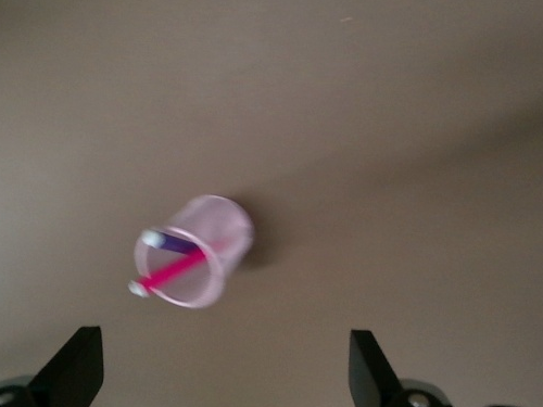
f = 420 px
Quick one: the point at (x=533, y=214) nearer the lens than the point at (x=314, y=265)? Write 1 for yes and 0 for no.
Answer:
1
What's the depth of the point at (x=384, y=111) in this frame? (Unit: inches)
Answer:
15.5
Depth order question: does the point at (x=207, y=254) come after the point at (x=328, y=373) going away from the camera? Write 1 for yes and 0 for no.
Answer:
0
